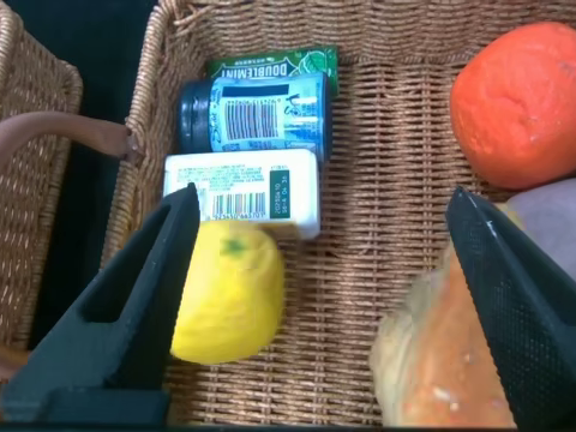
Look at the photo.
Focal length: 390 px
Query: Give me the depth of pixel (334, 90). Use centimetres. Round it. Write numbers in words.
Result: twenty-three centimetres
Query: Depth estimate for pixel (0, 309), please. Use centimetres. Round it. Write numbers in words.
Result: twenty-two centimetres
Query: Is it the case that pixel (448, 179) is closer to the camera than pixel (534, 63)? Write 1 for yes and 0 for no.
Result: 0
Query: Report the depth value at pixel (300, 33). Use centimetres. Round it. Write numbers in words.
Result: twenty-three centimetres
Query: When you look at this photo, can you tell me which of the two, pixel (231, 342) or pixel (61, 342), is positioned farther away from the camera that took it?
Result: pixel (231, 342)
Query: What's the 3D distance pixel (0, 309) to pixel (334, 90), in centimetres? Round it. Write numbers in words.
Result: twenty-three centimetres
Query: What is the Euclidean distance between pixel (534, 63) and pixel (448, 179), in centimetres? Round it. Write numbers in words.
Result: seven centimetres
